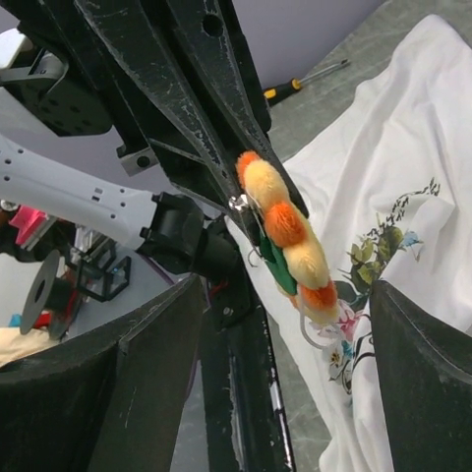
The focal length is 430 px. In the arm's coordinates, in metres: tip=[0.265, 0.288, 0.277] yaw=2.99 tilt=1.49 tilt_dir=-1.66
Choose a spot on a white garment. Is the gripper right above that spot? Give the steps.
White garment: at (427, 159)
Going straight down, the gripper lands at: (287, 289)
Offset right in the picture ≈ -0.020 m (measured in the arm's xy plane; from this camera angle, the point appears right of the landing spot)
Offset up in the picture ≈ 0.263 m
Picture right, in the arm's axes = (cos(yaw), sin(yaw)) = (cos(2.99), sin(2.99)) = (-0.989, 0.151)
Picture up, in the arm's axes = (-sin(yaw), cos(yaw)) = (-0.151, -0.989)
Move = offset right * picture right + offset up * picture up = -0.020 * (-0.989, 0.151) + 0.263 * (-0.151, -0.989) = (-0.020, -0.263) m
Goal = tip + move = (0.265, 0.288) + (-0.020, -0.263) = (0.245, 0.025) m
Length of the move = sqrt((-0.020)^2 + (-0.263)^2) = 0.264 m
Lined up (within 0.02 m)? 0.264 >= 0.02, so no
